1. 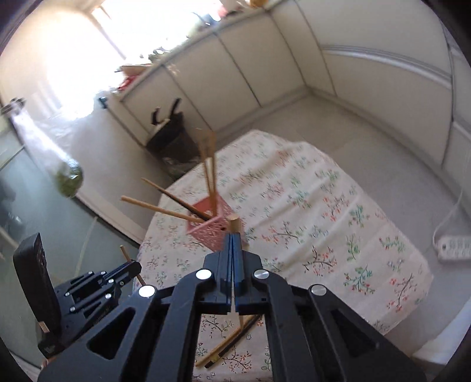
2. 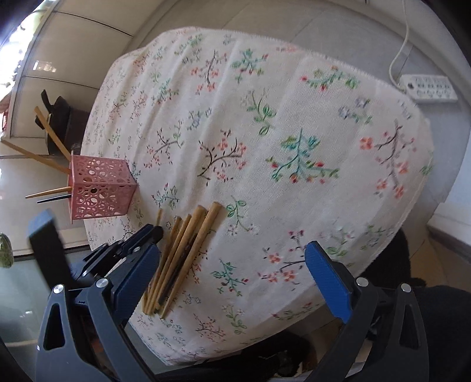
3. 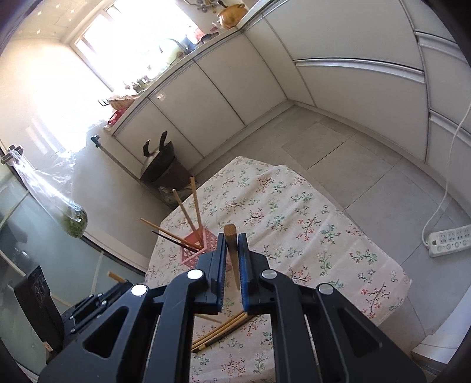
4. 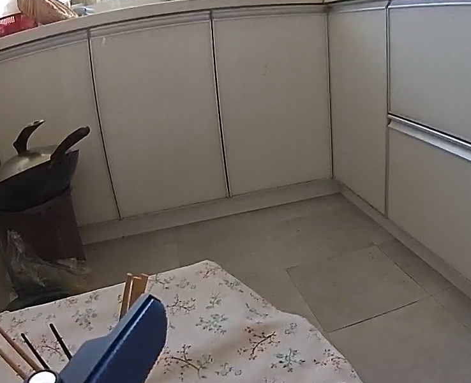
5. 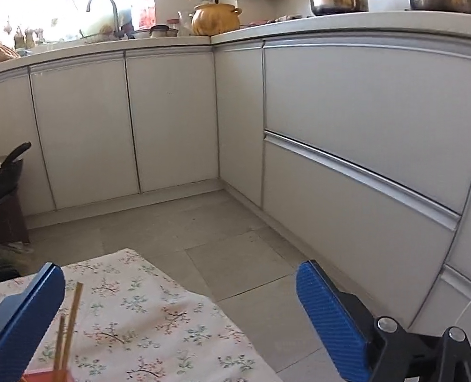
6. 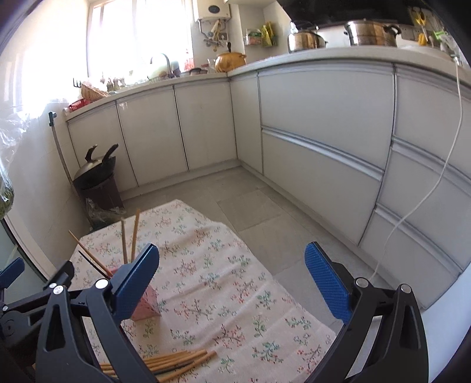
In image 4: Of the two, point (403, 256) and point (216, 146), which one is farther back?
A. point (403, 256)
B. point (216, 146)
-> B.
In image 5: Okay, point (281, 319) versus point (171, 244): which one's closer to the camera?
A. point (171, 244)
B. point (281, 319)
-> B.
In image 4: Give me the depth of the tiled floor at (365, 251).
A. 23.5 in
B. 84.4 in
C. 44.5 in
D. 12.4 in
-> C.
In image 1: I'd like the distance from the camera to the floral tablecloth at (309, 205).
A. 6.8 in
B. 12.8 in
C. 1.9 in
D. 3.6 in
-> B.
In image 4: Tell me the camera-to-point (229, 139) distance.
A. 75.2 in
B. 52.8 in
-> B.
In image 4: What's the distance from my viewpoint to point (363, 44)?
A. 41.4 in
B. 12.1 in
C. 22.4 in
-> A.
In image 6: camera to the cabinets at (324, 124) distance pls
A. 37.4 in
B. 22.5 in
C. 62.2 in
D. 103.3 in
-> B.
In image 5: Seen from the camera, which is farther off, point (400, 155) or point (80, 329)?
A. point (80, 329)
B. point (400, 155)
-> B.
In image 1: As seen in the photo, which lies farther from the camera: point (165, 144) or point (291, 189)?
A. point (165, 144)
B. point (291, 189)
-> A.
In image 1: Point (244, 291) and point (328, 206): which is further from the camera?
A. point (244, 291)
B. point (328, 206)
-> B.
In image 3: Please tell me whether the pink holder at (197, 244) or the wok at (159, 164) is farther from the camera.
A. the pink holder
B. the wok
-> B.
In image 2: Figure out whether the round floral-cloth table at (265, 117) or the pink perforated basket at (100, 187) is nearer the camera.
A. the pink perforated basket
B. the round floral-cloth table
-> B.
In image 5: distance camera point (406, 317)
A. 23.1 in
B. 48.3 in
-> A.
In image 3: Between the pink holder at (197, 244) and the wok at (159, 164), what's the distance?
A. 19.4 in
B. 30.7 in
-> B.
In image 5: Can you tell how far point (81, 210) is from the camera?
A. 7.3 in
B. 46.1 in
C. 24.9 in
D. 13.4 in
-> B.
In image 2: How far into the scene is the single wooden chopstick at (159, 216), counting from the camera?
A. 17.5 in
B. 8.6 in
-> B.
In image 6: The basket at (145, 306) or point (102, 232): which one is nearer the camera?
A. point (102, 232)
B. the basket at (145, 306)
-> B.
